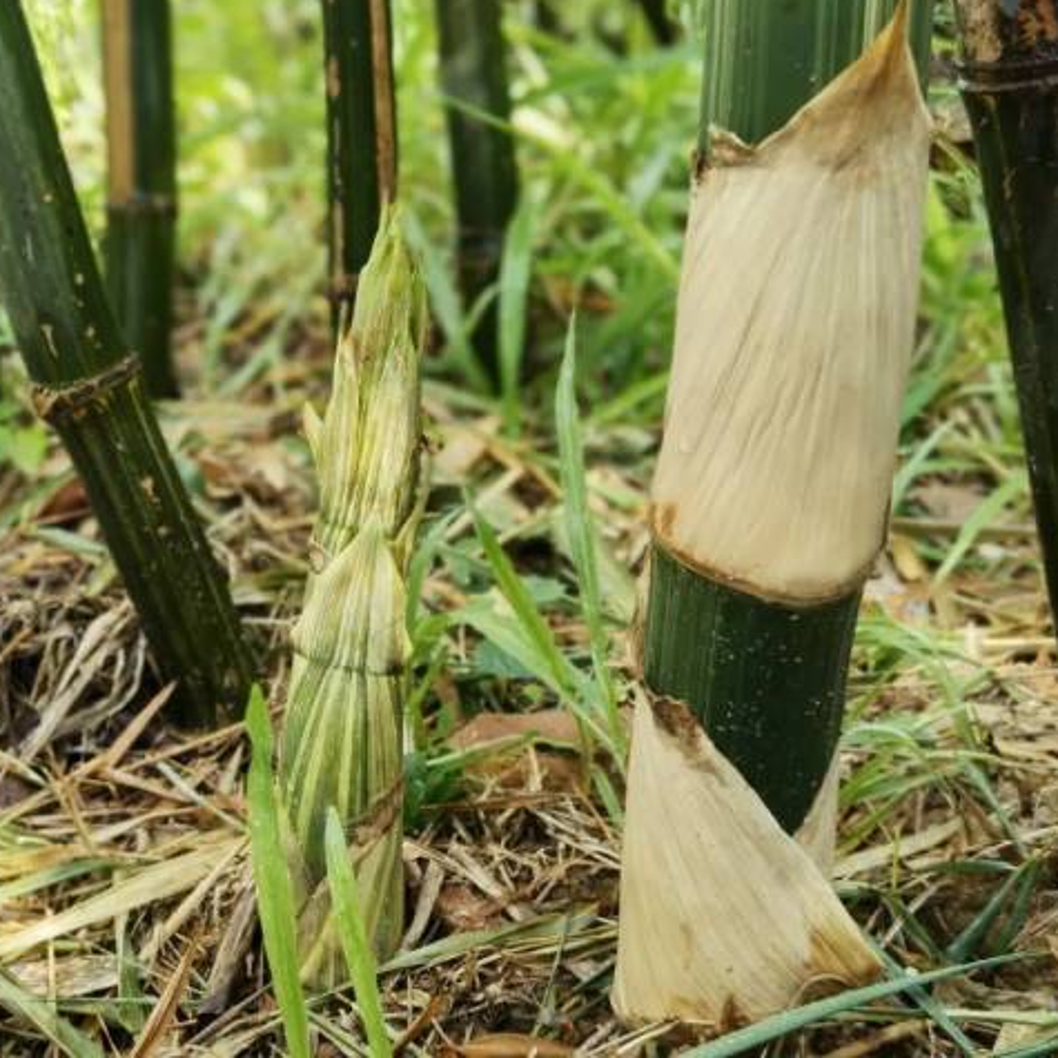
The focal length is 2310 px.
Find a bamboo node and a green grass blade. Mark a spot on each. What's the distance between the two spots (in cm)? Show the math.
Bamboo node: at (83, 393), depth ≈ 101.5 cm
Green grass blade: at (584, 529), depth ≈ 102.0 cm
Difference in the image plane ≈ 22.8 cm
Depth difference = 102.0 - 101.5 = 0.5 cm
Straight-line distance = sqrt(difference in the image plane^2 + depth difference^2) = sqrt(22.8^2 + 0.5^2) = 22.8 cm
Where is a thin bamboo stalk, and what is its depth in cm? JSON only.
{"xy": [359, 615], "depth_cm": 88.6}
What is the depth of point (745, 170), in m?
0.78
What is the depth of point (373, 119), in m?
1.08
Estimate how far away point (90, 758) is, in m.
1.13
